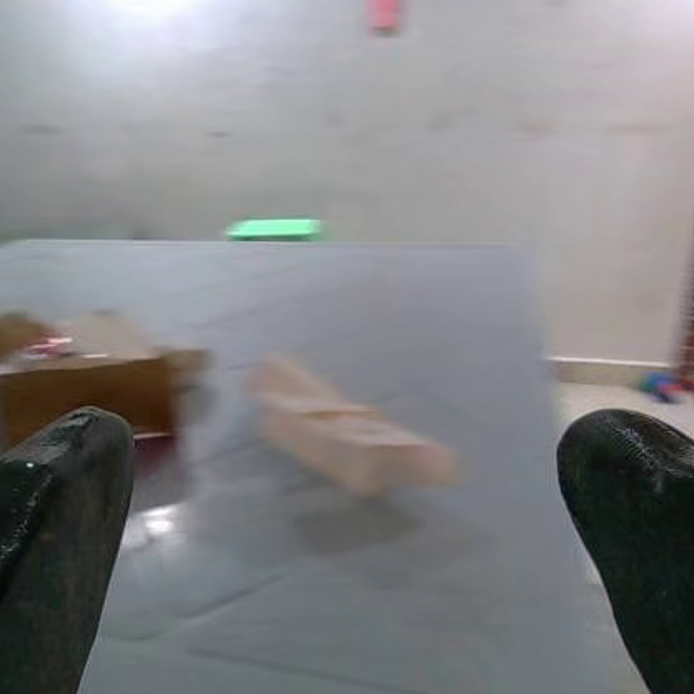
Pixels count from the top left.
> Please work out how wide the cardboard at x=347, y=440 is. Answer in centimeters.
4 cm
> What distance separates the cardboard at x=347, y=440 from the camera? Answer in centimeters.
32 cm
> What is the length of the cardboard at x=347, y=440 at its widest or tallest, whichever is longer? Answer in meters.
0.11 m
